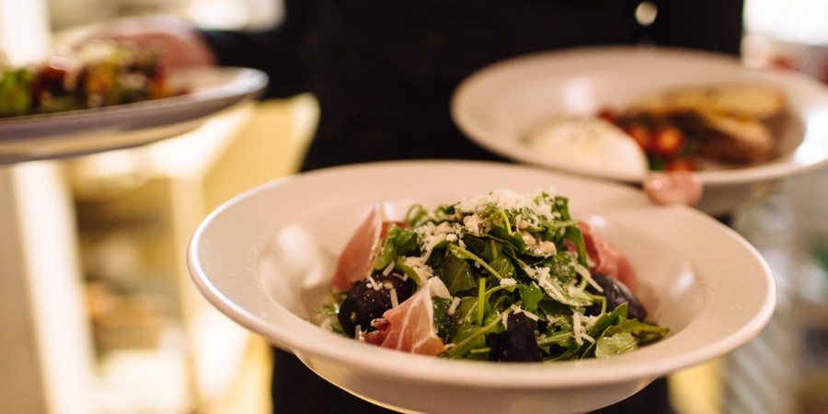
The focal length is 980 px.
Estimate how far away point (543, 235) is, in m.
0.462
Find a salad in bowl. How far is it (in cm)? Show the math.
Position in the image: (488, 283)
Edge pixels: (336, 272), (667, 330)
Span in the image = sqrt((667 - 336)^2 + (330 - 272)^2) = 336 px
Real span ≈ 15.1 cm
Depth = focal length * real span / span in the image = 980 * 15.1 / 336 = 44.0 cm
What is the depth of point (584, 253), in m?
0.468
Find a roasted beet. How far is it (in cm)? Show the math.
Position in the image: (372, 301)
Edge pixels: (339, 324), (403, 279)
Span in the image = sqrt((403 - 339)^2 + (324 - 279)^2) = 78 px
Real span ≈ 3.4 cm
Depth = focal length * real span / span in the image = 980 * 3.4 / 78 = 42.7 cm
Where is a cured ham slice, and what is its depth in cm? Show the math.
Position in the image: (360, 251)
Edge pixels: (339, 292), (381, 205)
Span in the image = sqrt((381 - 339)^2 + (292 - 205)^2) = 97 px
Real span ≈ 4.6 cm
Depth = focal length * real span / span in the image = 980 * 4.6 / 97 = 46.5 cm
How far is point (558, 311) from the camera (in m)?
0.434
